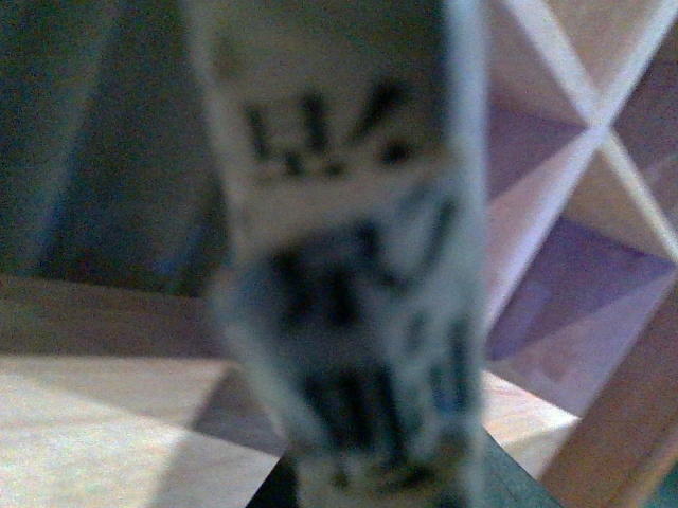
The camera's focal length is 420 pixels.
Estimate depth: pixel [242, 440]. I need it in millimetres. 324
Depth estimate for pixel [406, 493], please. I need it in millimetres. 71
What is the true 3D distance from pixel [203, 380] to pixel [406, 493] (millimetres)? 336
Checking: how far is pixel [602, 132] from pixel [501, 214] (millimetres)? 88
